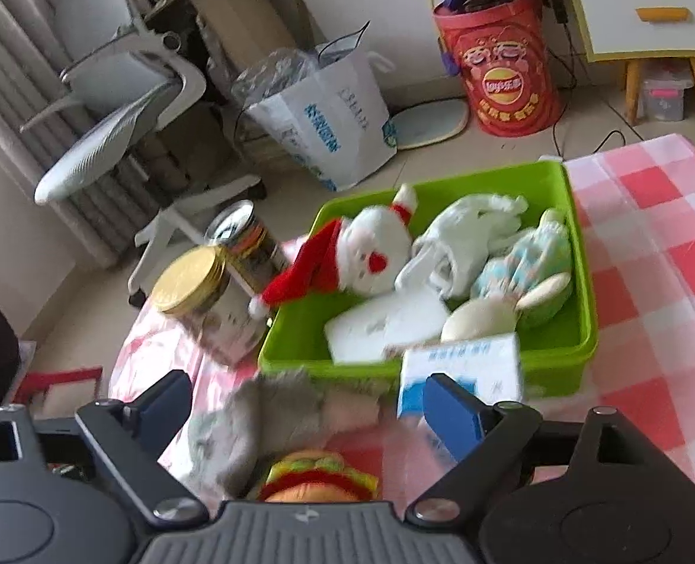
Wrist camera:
which one is more distant the surface at (520, 448) or the surface at (53, 390)
A) the surface at (53, 390) B) the surface at (520, 448)
Answer: A) the surface at (53, 390)
Say the depth of the surface at (141, 453).
A) 10 cm B) 5 cm C) 7 cm
Answer: C) 7 cm
Need depth of the surface at (537, 116) from the camera.
A) 60 cm B) 96 cm C) 37 cm
Answer: B) 96 cm
Is the camera more than 60 cm away from the surface at (480, 256)?
A) No B) Yes
Answer: A) No
